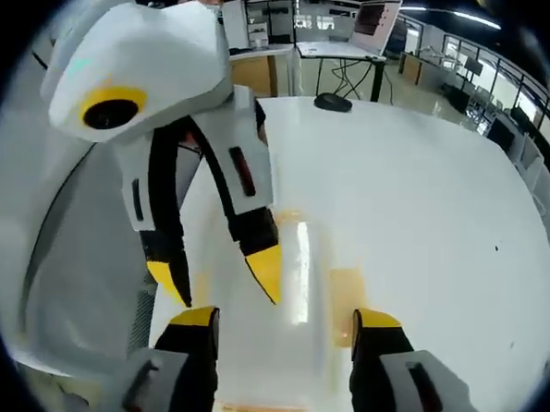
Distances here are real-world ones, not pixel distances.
Point x=372, y=103 and point x=399, y=170 sit about 30.9 centimetres from each other.
Point x=235, y=308 lies at roughly 19.8 centimetres from the camera.
Between point x=320, y=274 and point x=372, y=103, the one that comes first in depth is point x=320, y=274.
Of point x=399, y=170 and point x=205, y=303, the one nearer the lens is point x=205, y=303.
The camera sees point x=360, y=274 at a depth of 20.7 centimetres.
The image puts point x=426, y=283 at a depth of 18.4 centimetres.
